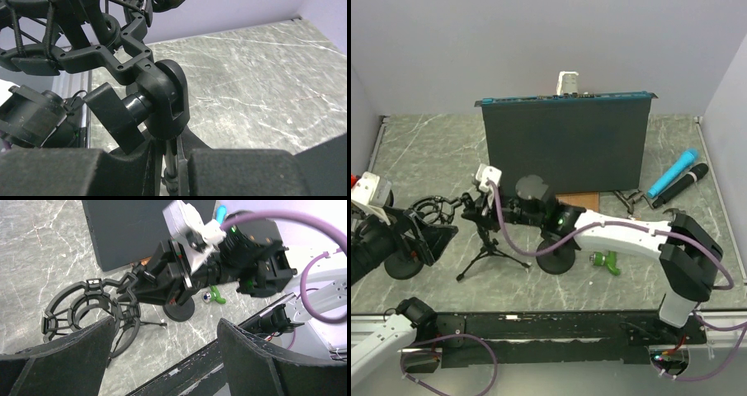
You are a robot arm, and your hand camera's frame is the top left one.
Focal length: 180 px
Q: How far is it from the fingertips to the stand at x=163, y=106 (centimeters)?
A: approx 6.2cm
